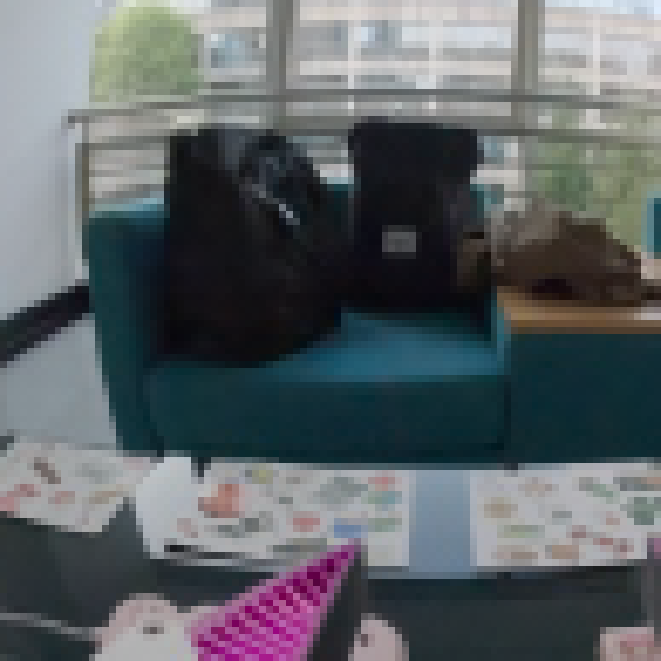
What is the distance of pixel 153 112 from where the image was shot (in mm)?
2984

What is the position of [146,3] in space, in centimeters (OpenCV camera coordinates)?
(-116.7, -177.5, 288.0)

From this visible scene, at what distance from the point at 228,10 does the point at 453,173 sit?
2.230 m

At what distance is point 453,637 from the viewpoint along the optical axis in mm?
353

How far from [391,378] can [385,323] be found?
273 millimetres

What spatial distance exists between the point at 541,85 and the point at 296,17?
132.0 centimetres

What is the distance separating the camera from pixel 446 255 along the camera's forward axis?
1215 millimetres

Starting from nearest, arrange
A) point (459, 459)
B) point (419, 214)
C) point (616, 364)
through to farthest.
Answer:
point (616, 364) → point (459, 459) → point (419, 214)

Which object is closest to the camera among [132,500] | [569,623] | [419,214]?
[569,623]

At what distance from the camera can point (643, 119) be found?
8.154 feet

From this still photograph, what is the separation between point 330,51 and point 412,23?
436mm

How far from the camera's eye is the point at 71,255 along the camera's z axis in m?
3.085

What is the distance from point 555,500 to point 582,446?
41.7cm

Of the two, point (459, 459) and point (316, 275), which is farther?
point (316, 275)

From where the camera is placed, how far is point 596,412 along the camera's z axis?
0.837 metres

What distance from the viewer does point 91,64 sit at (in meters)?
2.984

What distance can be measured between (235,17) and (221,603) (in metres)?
3.068

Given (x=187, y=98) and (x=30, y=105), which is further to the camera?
(x=187, y=98)

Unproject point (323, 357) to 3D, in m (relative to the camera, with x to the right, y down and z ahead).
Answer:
(-0.013, 0.045, 0.997)

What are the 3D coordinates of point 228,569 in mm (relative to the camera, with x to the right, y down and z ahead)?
(-89, 183, 438)

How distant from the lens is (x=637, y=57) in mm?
2446

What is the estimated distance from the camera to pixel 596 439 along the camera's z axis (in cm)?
85.0

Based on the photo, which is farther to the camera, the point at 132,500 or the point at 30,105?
the point at 30,105
